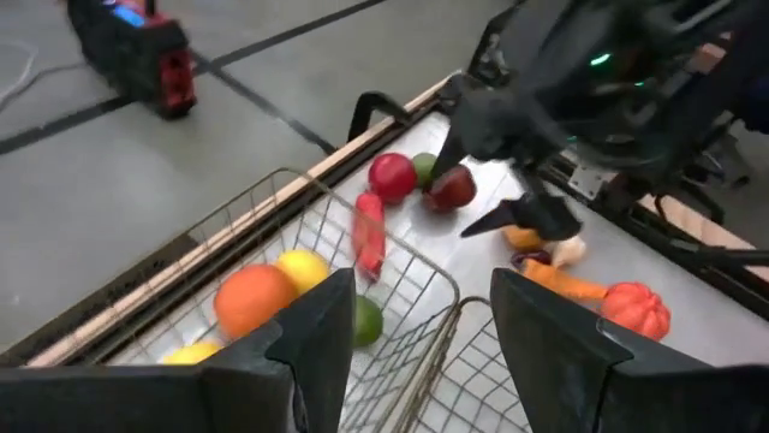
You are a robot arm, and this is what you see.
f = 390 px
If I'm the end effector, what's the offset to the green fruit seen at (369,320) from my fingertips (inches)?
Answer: The arm brings its fingertips to the green fruit seen at (369,320) by translating the gripper 1.2 in left, 7.3 in down and 10.1 in forward.
